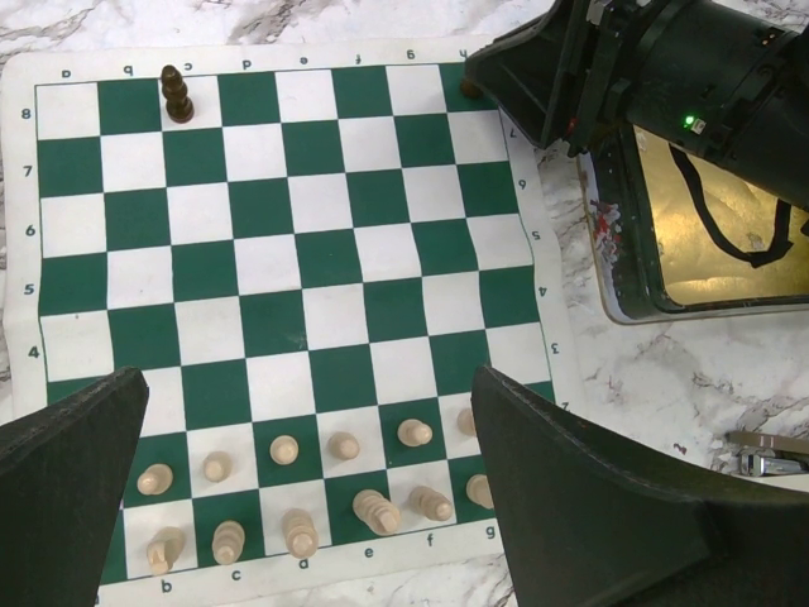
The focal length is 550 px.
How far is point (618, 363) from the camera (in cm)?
34.9
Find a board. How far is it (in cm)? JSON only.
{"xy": [290, 252], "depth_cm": 33.4}
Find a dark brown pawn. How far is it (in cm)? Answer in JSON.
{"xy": [173, 89], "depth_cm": 31.3}
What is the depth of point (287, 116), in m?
0.351
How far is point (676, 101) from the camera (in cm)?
23.8
